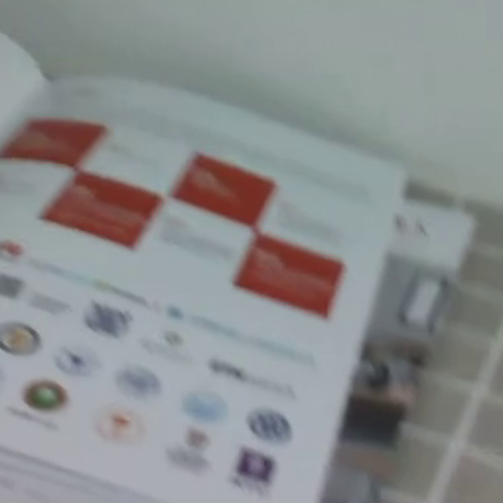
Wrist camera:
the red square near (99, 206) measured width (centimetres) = 4.4
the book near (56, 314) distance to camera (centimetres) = 50.0
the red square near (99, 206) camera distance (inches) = 22.6
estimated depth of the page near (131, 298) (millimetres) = 520
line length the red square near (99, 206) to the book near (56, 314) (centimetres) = 8.6
